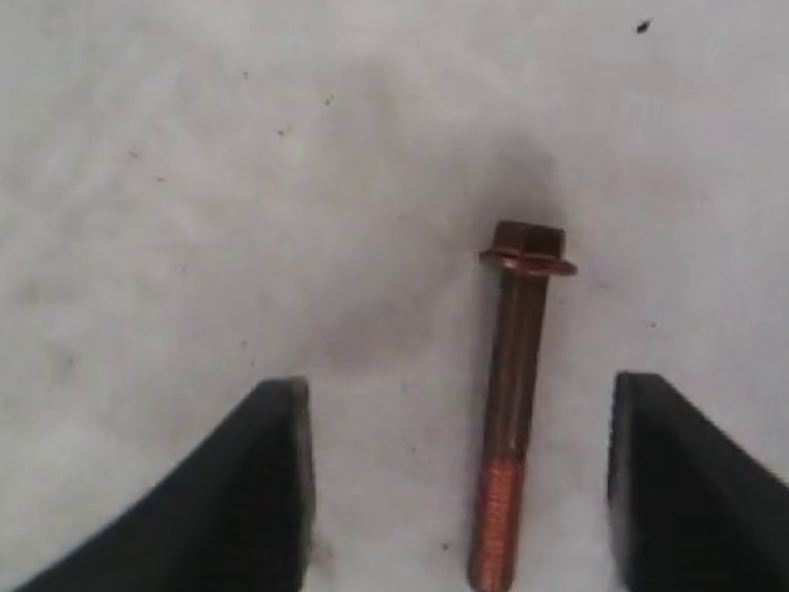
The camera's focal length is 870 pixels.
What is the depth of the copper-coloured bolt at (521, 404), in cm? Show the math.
Real size ≈ 7.2 cm
Edges: (515, 572), (529, 224)
Apparent size = √((529 - 515)² + (572 - 224)²) = 348 px
Depth = focal length · real size / apparent size = 870 · 7.2 / 348 = 18.0 cm
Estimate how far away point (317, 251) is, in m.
0.181
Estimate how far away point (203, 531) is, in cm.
7.9
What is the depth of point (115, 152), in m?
0.173
